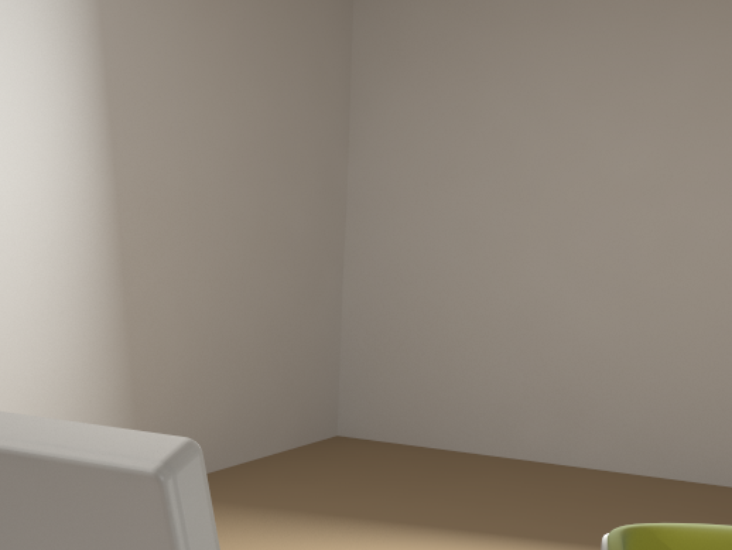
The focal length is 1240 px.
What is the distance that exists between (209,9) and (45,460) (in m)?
5.27

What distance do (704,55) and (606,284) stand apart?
1256 millimetres

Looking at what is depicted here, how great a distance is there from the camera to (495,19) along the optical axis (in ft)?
21.7

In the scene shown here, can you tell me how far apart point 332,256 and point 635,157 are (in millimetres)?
1776

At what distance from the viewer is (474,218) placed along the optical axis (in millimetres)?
6714

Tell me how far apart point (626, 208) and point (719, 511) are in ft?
5.13

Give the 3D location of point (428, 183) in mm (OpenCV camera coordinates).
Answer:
(347, -508, 6831)

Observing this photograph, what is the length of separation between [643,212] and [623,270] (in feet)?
1.02

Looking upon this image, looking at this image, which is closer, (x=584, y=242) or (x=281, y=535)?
(x=281, y=535)

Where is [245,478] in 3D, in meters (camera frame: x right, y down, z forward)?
(-0.56, 0.94, 5.96)

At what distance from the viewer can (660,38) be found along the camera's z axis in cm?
620

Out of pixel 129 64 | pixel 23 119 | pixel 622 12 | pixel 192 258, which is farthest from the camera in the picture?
pixel 622 12

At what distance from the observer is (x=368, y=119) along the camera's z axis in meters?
7.00

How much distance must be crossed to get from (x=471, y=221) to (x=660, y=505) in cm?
184

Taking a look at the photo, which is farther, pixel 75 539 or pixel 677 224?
pixel 677 224

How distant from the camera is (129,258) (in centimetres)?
542

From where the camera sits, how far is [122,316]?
5405mm

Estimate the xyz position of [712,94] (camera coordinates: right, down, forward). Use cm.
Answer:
(172, -90, 609)

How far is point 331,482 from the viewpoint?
593 cm

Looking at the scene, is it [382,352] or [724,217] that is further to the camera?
[382,352]

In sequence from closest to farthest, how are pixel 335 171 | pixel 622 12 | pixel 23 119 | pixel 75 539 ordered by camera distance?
pixel 75 539 < pixel 23 119 < pixel 622 12 < pixel 335 171

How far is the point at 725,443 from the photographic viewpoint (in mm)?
6126

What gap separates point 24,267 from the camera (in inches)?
191
